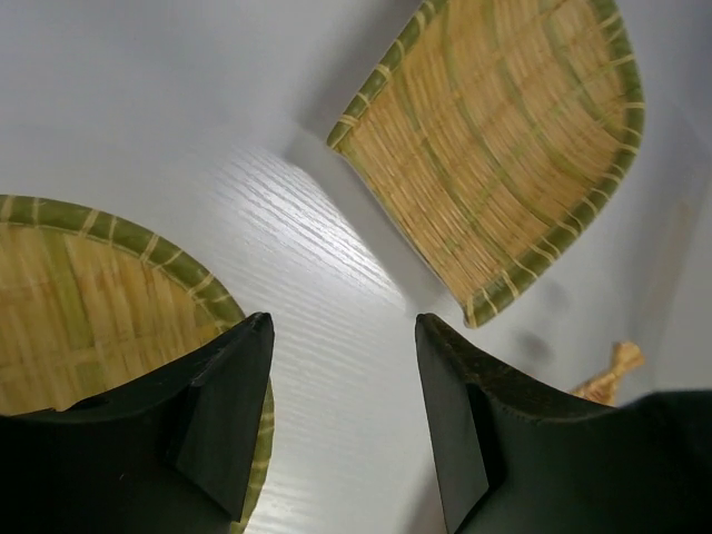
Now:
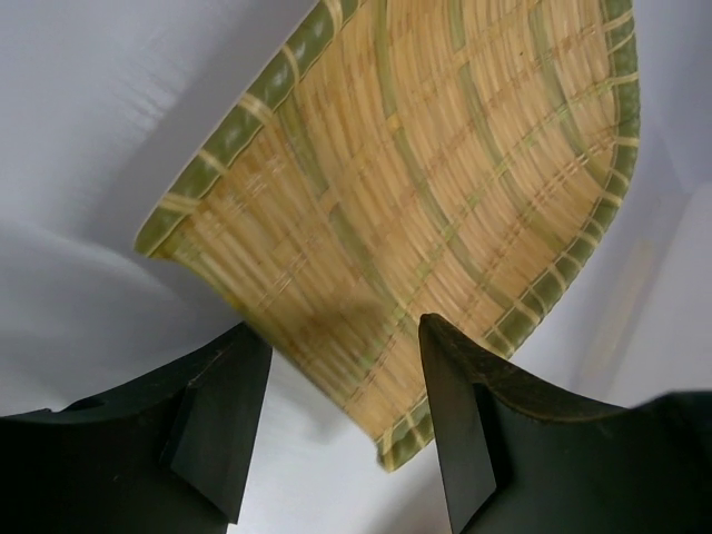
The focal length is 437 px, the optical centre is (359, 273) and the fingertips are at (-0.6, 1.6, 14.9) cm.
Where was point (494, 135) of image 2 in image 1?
[527, 107]
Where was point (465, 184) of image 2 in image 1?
[509, 140]
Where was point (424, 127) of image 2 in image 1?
[476, 99]
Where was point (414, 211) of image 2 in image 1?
[474, 154]
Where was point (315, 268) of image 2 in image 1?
[415, 175]
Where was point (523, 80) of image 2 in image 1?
[545, 69]
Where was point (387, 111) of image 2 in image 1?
[451, 86]
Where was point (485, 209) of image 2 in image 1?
[527, 159]
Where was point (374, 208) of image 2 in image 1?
[448, 147]
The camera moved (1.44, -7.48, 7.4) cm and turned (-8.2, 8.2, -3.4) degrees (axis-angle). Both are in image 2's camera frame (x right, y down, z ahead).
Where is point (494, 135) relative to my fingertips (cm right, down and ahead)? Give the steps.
Match in image 1: (527, 107)
Lens distortion: small
Without the rotation = (527, 107) rotated by (8.2, -8.2, 3.4) degrees = (478, 50)
Parallax in y = 50 - 135 = -85 px
Pixels from centre = 50 - 273 = -223 px
Depth = (focal length * move down - pixels from centre * move ahead) / parallax = (437 * (-7.48) - (-223) * 7.4) / (-85) = (-3268.76 - (-1650.2)) / (-85) = -1618.56 / (-85) = 19.0 cm
Right of the camera = (x - centre x) * depth / focal length = (494 - 359) * 19.0 / 437 = 5.9 cm
Down from the camera = (y - centre y) * depth / focal length = (135 - 273) * 19.0 / 437 = -6.0 cm
Offset = (right, down, depth) - fingertips = (5.9, -6.0, 19.0) - (-0.6, 1.6, 14.9) = (6.5, -7.6, 4.1) cm
If I closed now, would that point be between the fingertips? no
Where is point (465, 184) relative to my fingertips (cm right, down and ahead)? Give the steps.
Match in image 1: (509, 140)
Lens distortion: small
Without the rotation = (509, 140) rotated by (8.2, -8.2, 3.4) degrees = (457, 83)
Parallax in y = 83 - 184 = -101 px
Pixels from centre = 83 - 273 = -190 px
Depth = (focal length * move down - pixels from centre * move ahead) / parallax = (437 * (-7.48) - (-190) * 7.4) / (-101) = (-3268.76 - (-1406)) / (-101) = -1862.76 / (-101) = 18.4 cm
Right of the camera = (x - centre x) * depth / focal length = (465 - 359) * 18.4 / 437 = 4.5 cm
Down from the camera = (y - centre y) * depth / focal length = (184 - 273) * 18.4 / 437 = -3.7 cm
Offset = (right, down, depth) - fingertips = (4.5, -3.7, 18.4) - (-0.6, 1.6, 14.9) = (5.1, -5.3, 3.5) cm
If I closed now, would that point be between the fingertips? no
